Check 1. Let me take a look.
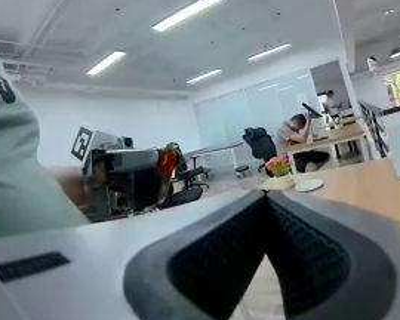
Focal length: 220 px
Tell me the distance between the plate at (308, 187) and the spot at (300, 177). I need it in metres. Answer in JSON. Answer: {"value_m": 0.30}
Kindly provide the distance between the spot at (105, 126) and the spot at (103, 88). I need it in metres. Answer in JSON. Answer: {"value_m": 0.90}
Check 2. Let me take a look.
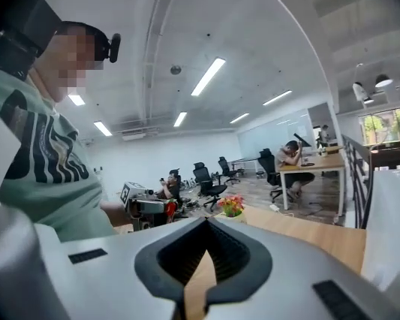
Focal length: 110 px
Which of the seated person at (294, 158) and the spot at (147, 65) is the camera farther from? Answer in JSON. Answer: {"value": "spot at (147, 65)"}
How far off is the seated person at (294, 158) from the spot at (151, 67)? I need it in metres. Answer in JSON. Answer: {"value_m": 3.41}
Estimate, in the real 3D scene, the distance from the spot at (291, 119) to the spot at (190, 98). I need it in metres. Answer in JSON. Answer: {"value_m": 4.21}
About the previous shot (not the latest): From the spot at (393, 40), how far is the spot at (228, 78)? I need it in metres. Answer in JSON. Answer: {"value_m": 5.37}
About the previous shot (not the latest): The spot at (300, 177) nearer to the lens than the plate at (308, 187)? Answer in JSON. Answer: {"value": false}
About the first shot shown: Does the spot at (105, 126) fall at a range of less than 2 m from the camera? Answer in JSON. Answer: {"value": false}
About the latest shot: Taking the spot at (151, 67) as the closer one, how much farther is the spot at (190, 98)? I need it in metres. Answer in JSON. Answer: {"value_m": 1.98}
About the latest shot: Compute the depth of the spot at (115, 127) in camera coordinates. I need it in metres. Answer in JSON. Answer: {"value_m": 4.21}
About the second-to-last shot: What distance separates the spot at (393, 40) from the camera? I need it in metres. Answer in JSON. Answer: {"value_m": 4.38}
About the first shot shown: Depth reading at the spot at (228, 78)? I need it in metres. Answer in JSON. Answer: {"value_m": 6.34}
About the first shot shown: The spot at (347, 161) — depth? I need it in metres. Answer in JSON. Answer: {"value_m": 3.63}
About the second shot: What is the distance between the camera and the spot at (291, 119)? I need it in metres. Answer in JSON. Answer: {"value_m": 3.75}
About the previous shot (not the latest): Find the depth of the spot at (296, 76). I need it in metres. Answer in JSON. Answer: {"value_m": 5.34}
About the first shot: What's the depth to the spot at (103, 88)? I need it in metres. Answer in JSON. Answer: {"value_m": 5.25}
